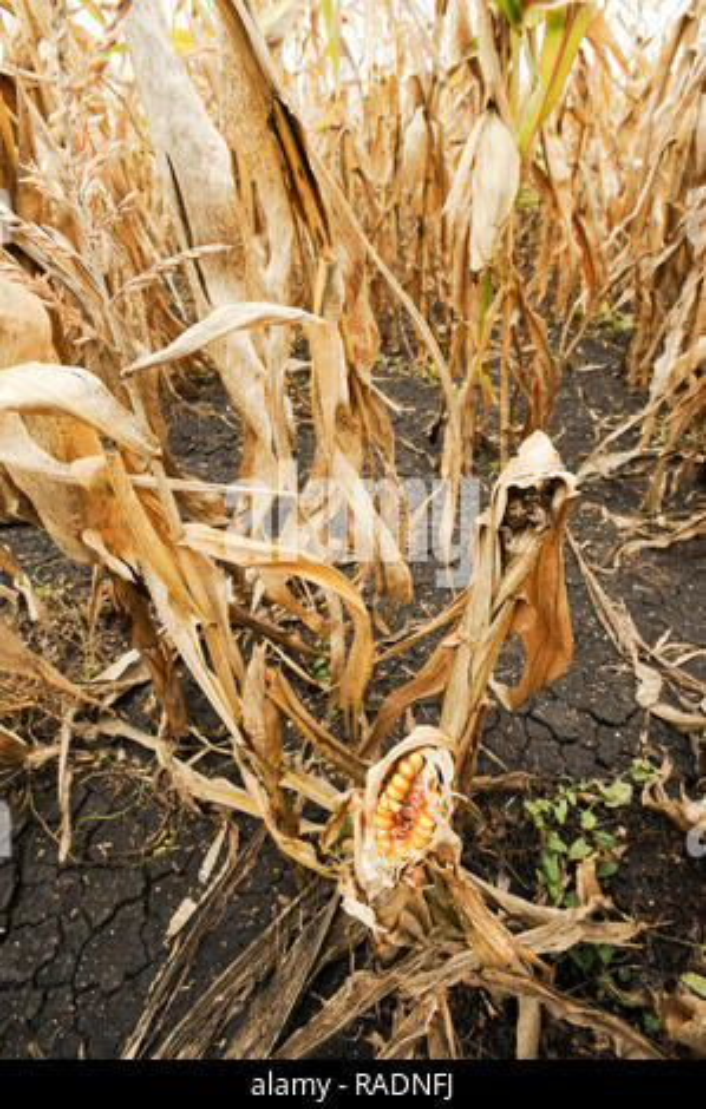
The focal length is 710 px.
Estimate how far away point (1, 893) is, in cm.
86.1
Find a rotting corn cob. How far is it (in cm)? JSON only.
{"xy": [404, 810], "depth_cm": 56.8}
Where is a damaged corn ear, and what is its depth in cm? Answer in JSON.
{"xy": [400, 819], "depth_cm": 56.5}
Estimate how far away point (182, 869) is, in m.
0.878
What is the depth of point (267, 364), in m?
0.689
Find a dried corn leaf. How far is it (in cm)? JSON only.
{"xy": [312, 574], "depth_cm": 59.5}
